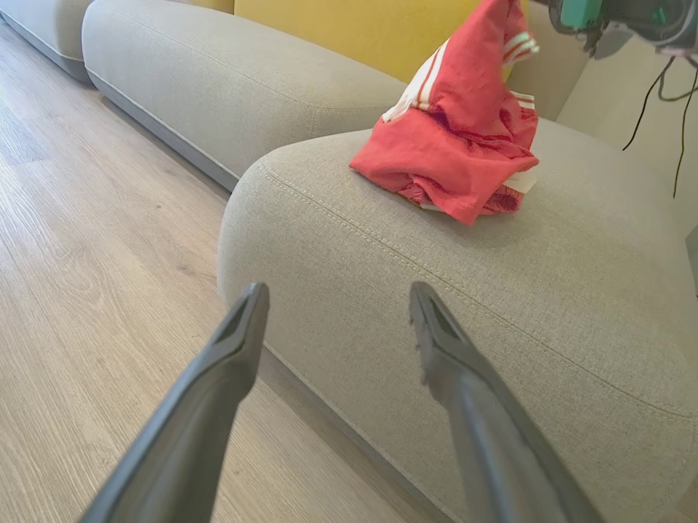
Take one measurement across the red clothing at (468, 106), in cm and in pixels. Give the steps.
True size: about 13.9 cm
Edges: (417, 72), (530, 148)
Size in the image = sqrt((530 - 417)^2 + (148 - 72)^2) = 136 px
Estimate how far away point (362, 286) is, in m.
0.350
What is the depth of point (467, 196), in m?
0.322
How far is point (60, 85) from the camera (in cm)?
136.6
